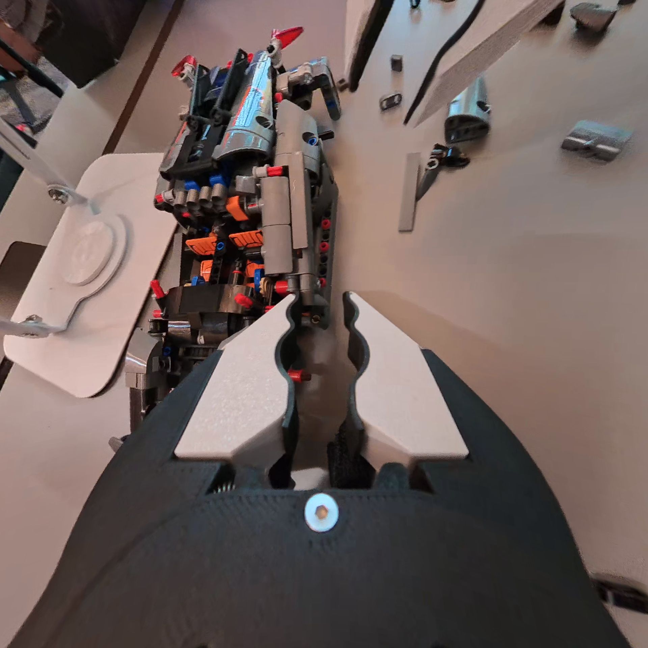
Could you estimate how far the lego model located at [252, 196] is from the camera? Answer in centimetres.
Answer:
14 centimeters.
Find the depth of the dark grey side beam located at [324, 245]. Answer in centimetres.
Answer:
17 centimeters.
Is the camera more than 30 centimeters away from pixel [179, 166]?
Answer:
No.
Looking at this photo, what's the depth of pixel [247, 373]? Answer in centimetres.
Answer:
8 centimeters.
quick check: pixel [513, 319] or pixel [31, 412] closer to cam?
Answer:
Pixel [513, 319].
What's the z-distance of pixel [185, 541] from the camera? Answer in centimetres.
Answer:
5 centimeters.
Of the two, pixel [490, 60] and pixel [99, 52], which is closest to the camera?
Answer:
Pixel [490, 60].
How far does the lego model located at [252, 196] sit from the dark grey side beam located at [324, 245]? Answer in centimetres.
Answer:
5 centimeters.
